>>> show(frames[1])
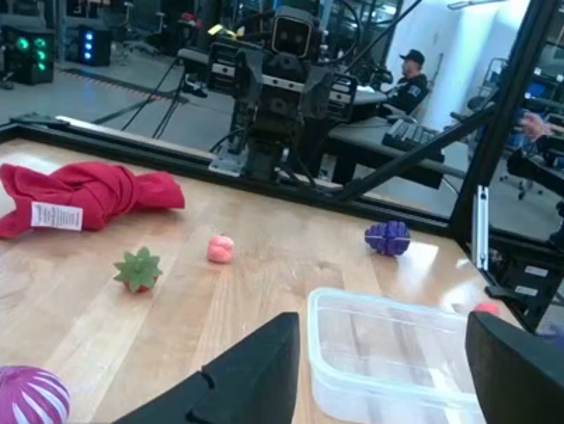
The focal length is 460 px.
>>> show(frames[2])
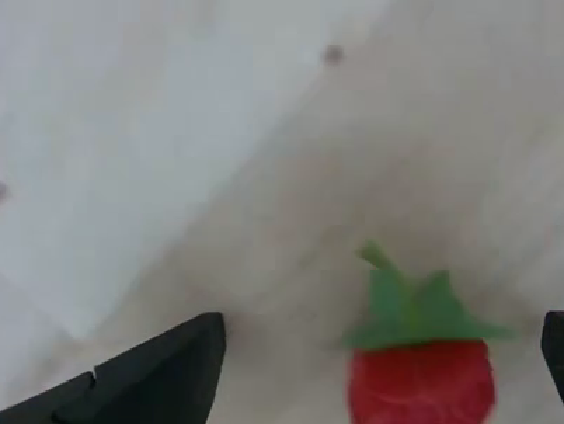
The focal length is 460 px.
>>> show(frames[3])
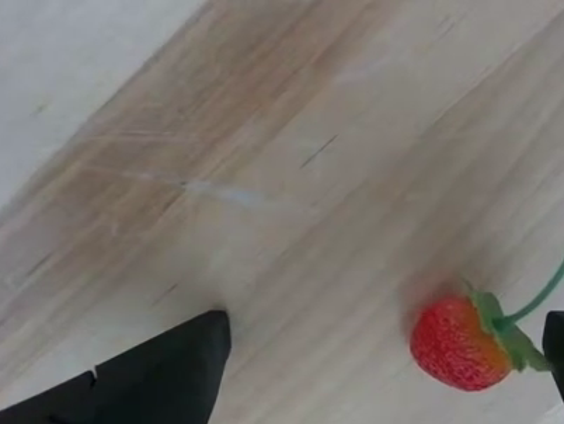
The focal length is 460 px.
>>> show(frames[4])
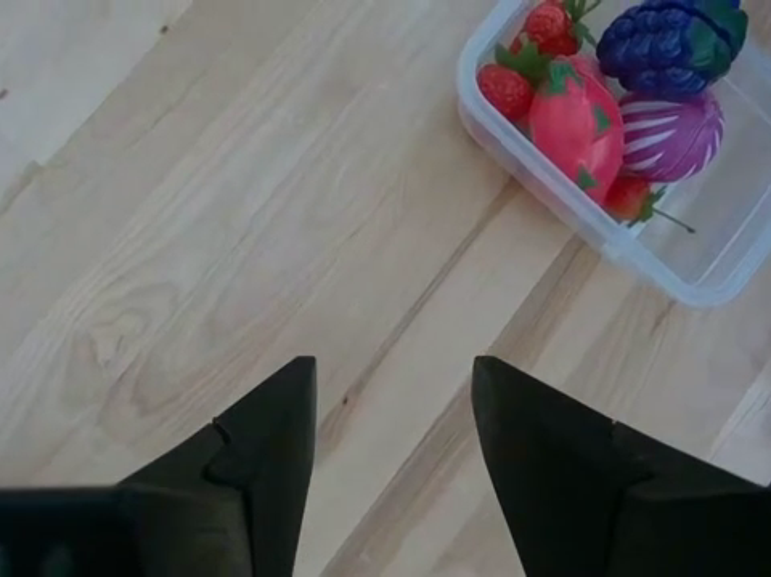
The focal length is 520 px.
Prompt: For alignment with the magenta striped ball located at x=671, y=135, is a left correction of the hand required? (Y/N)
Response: N.

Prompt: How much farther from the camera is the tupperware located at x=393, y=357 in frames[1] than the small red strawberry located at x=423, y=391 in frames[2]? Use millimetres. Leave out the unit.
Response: 345

